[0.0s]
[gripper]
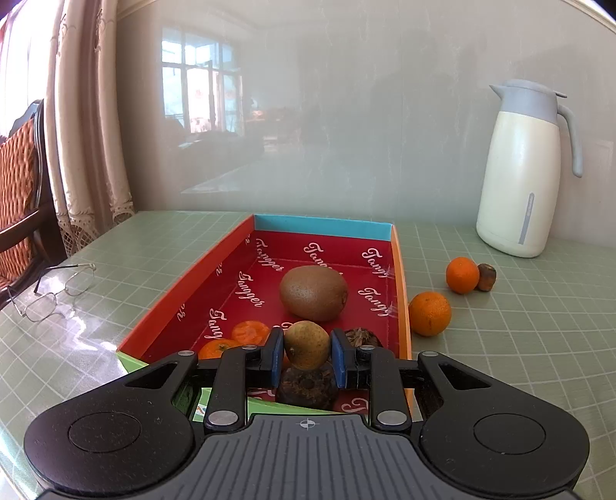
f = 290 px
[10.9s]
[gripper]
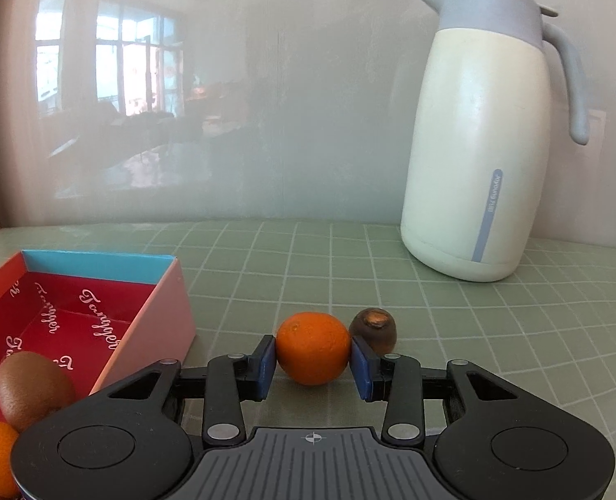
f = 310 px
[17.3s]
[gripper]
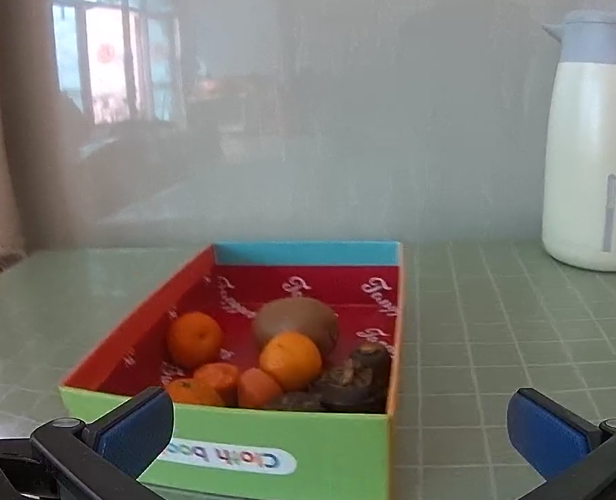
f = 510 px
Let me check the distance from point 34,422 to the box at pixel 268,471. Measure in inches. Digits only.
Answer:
7.1
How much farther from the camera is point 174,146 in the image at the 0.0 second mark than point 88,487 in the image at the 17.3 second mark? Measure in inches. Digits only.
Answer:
18.1
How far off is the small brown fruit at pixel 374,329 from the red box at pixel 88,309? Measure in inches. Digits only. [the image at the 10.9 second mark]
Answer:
8.1
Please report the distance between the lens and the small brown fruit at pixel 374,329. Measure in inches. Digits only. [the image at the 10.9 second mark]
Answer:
6.3
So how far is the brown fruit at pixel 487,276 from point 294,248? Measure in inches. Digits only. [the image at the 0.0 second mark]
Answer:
8.9
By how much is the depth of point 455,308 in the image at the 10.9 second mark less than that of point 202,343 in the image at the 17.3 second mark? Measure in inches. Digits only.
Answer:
5.0
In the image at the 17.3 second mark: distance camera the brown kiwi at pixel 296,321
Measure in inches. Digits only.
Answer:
12.9
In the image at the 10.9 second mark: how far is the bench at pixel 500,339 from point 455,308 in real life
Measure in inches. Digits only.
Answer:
1.7
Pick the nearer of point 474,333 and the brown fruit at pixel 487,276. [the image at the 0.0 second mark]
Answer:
point 474,333
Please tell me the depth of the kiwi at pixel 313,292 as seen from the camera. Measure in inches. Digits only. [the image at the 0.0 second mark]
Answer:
9.1
